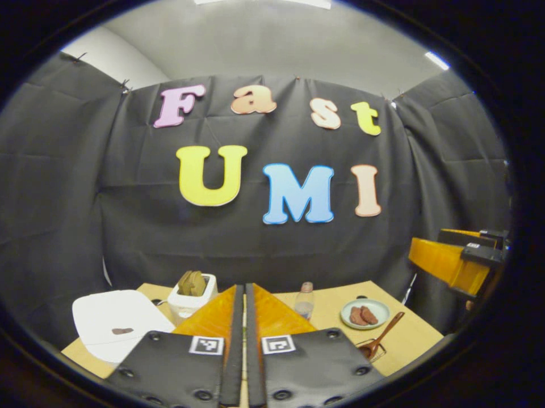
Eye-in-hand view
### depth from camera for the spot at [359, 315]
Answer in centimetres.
51.1cm.

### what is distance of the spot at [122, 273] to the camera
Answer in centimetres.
71.5cm.

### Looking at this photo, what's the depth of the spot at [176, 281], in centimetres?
78.6cm.

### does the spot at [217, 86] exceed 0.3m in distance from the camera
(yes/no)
Yes.

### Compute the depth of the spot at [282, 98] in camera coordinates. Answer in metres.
0.881m.

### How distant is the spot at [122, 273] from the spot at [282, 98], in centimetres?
151.6cm.

